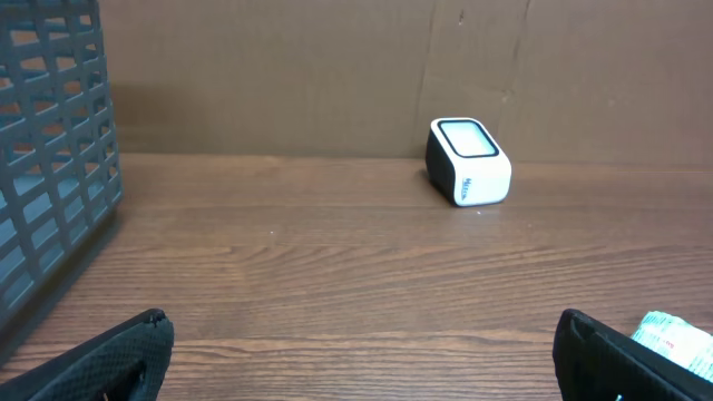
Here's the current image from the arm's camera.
- how much do we shift the wrist sideways to center the fingers on the scanner
I need it in centimetres.
= 15.0 right
- Tell me the distance from the viewpoint to the scanner. I need it in centimetres.
= 48.5
